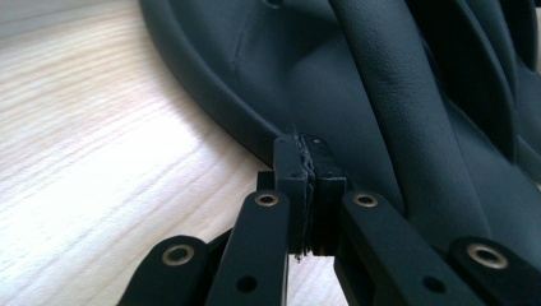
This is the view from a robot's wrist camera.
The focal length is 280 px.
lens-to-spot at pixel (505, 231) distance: 15 centimetres.
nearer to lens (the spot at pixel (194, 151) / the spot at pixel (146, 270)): The spot at pixel (146, 270).
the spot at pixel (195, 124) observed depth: 12 centimetres.
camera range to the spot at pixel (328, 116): 14 centimetres.
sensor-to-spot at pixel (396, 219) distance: 7 centimetres.
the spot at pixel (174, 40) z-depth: 10 centimetres.
